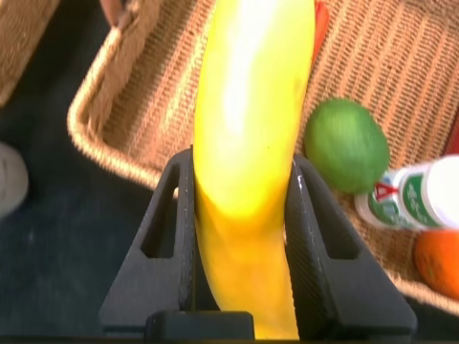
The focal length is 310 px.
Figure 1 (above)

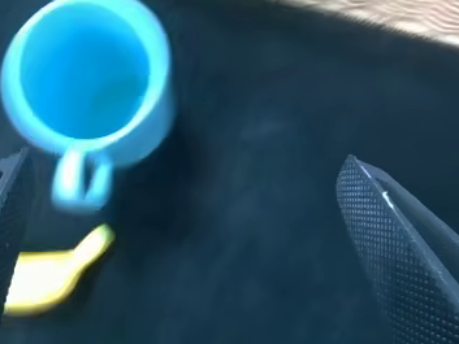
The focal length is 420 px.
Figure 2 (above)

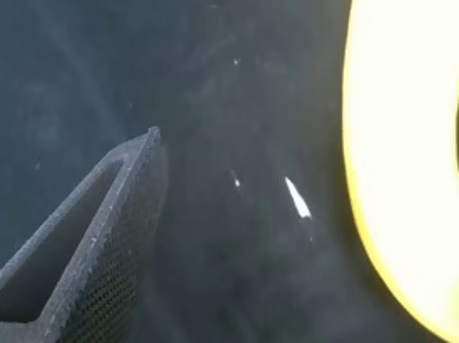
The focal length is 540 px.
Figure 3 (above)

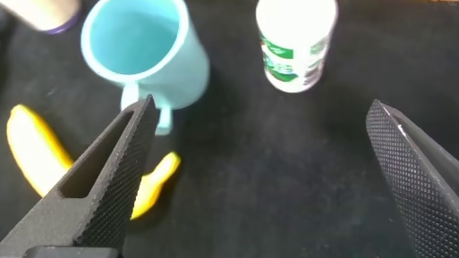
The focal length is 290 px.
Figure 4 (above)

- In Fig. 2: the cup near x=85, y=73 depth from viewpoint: 26.0 cm
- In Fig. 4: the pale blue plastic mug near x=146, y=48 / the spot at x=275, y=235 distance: 20.1 cm
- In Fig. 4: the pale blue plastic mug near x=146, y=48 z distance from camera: 26.8 cm
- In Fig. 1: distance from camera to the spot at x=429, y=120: 34.6 cm
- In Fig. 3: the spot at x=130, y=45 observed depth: 18.1 cm
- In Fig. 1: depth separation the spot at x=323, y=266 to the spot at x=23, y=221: 16.1 cm
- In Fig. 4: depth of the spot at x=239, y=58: 28.5 cm
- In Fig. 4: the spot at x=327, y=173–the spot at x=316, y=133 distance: 3.6 cm
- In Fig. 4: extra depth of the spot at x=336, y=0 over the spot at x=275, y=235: 4.1 cm
